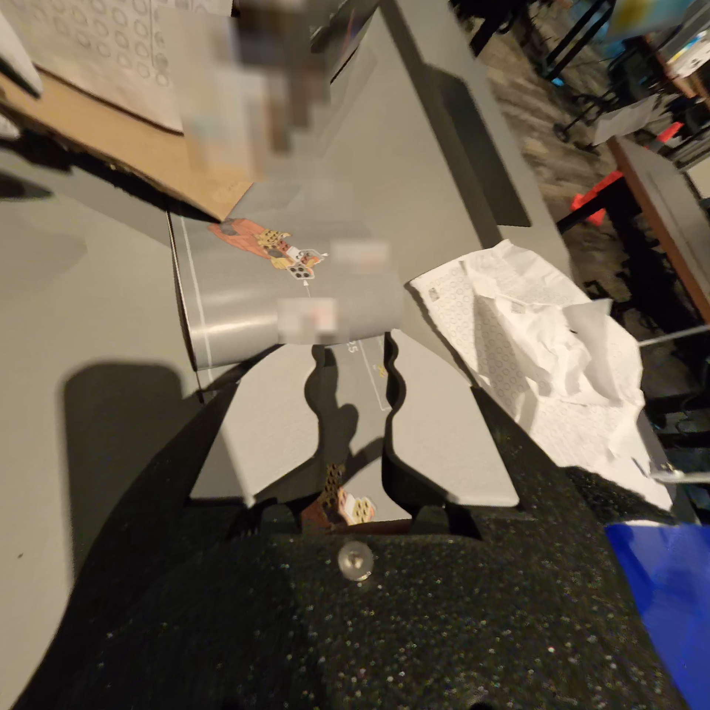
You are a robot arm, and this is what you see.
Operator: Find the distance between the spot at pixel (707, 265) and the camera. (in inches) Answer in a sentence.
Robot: The camera is separated from the spot at pixel (707, 265) by 47.0 inches.
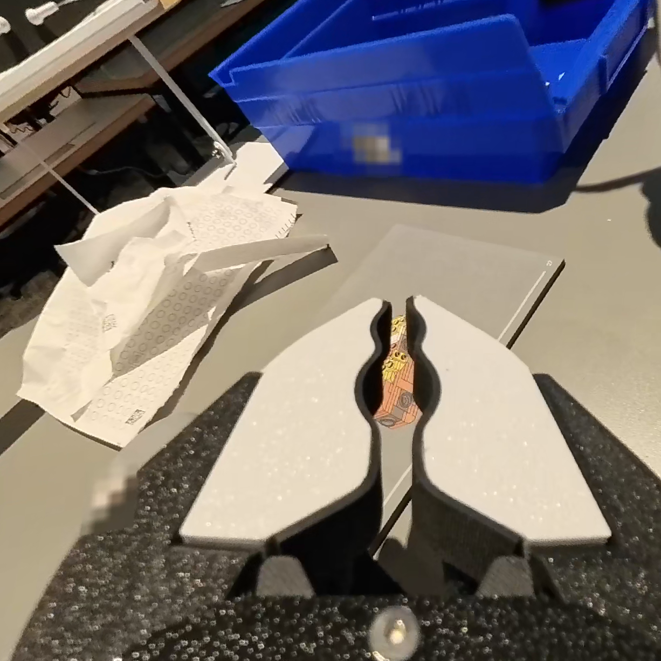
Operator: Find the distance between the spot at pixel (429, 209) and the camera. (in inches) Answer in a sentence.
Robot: The camera is separated from the spot at pixel (429, 209) by 12.1 inches.
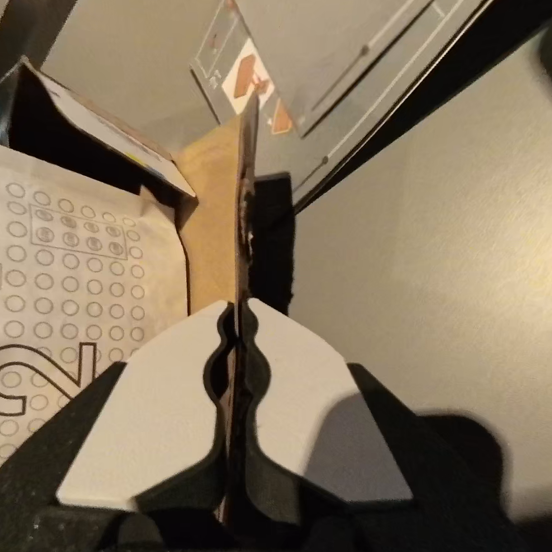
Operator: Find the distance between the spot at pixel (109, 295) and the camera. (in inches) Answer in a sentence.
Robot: The camera is separated from the spot at pixel (109, 295) by 4.8 inches.
